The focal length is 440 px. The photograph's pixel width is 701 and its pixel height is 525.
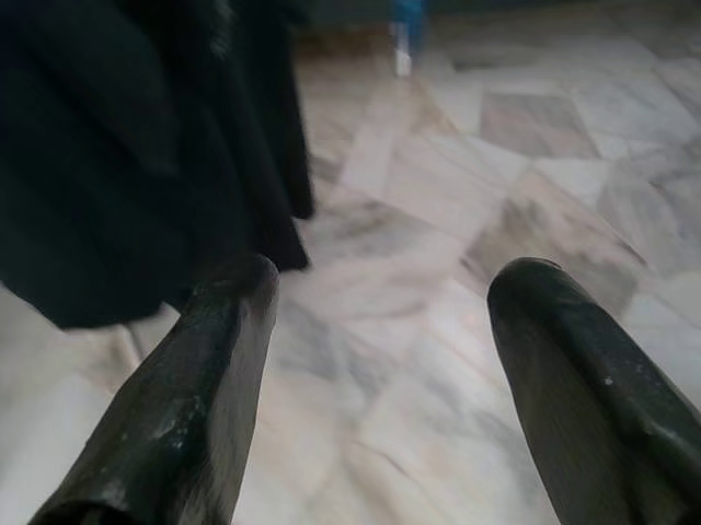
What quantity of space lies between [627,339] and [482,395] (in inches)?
27.72

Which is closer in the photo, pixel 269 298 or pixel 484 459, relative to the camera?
pixel 269 298

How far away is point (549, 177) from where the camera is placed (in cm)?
97.3

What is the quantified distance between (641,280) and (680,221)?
0.177m

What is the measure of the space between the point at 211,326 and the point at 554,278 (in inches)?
2.48

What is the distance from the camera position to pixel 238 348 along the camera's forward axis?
0.068m

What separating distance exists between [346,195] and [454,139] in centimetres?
30.6

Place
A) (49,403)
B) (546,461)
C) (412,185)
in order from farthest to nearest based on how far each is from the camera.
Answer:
(412,185), (49,403), (546,461)

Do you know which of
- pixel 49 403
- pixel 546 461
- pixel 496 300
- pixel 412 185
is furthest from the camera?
pixel 412 185

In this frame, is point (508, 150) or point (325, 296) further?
point (508, 150)

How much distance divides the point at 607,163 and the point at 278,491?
937mm

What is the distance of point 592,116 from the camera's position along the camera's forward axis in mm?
1079

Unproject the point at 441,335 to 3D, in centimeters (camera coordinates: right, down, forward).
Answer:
(15.9, 12.9, 78.8)

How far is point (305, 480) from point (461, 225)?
0.559 meters

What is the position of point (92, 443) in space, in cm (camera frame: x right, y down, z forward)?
(-3.5, 2.5, 6.0)

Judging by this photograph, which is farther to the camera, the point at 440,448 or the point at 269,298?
the point at 440,448

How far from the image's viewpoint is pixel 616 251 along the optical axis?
0.858 meters

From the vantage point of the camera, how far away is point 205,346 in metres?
0.063

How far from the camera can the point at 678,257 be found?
0.843 meters

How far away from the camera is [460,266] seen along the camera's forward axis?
86.1 centimetres

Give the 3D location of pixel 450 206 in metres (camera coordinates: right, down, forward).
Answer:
(0.210, -0.119, 0.949)

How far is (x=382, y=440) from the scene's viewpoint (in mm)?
690

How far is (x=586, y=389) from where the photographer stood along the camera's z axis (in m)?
0.063
